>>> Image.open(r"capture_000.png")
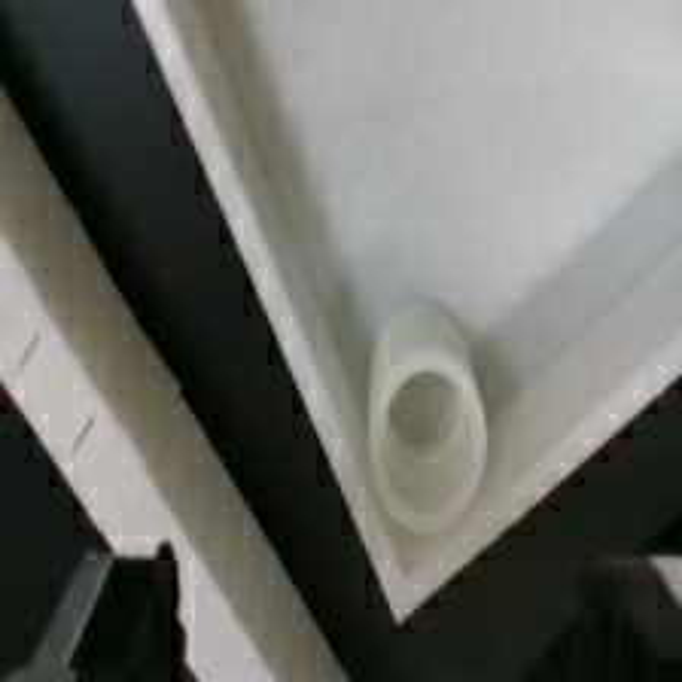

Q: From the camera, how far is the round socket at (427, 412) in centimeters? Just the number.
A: 16.0
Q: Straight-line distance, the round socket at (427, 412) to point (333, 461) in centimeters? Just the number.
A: 3.8
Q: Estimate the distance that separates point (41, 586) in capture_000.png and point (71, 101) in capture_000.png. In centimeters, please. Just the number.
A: 10.7
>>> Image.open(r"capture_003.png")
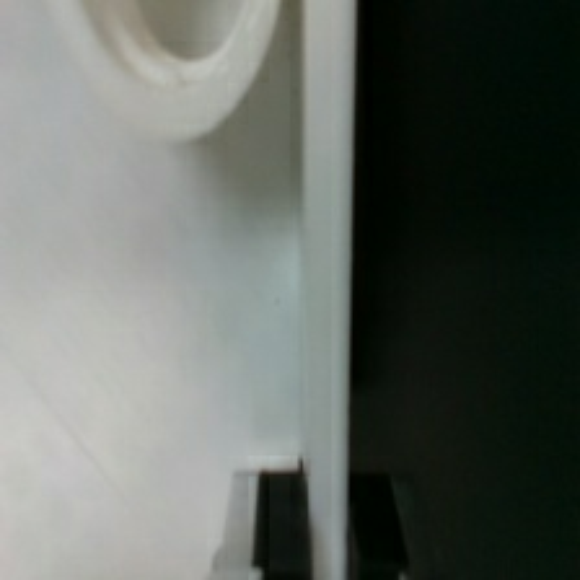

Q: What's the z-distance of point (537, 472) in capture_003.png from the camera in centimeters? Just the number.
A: 10.4
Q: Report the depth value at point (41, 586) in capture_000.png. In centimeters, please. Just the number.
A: 18.5
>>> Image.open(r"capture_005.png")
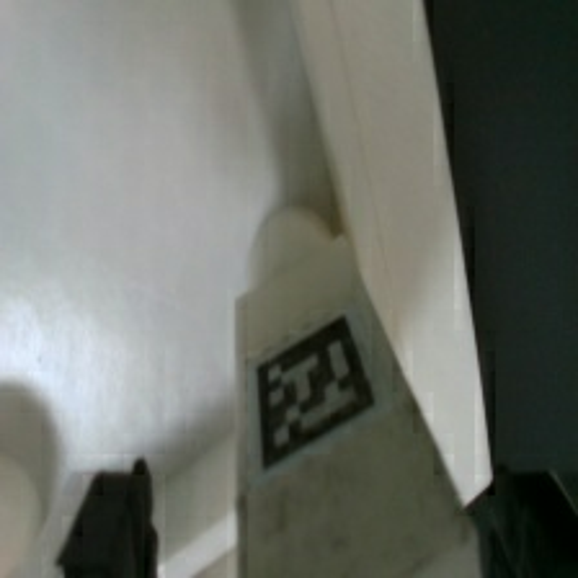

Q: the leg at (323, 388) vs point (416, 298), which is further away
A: point (416, 298)
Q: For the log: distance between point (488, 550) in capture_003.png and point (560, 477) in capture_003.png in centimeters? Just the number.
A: 2.1
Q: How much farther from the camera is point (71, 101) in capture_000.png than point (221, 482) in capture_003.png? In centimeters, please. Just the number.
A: 3.7
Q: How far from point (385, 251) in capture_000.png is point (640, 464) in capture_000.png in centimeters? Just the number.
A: 9.4
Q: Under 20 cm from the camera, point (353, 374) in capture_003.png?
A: Yes
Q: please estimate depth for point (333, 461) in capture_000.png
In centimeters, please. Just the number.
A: 13.8
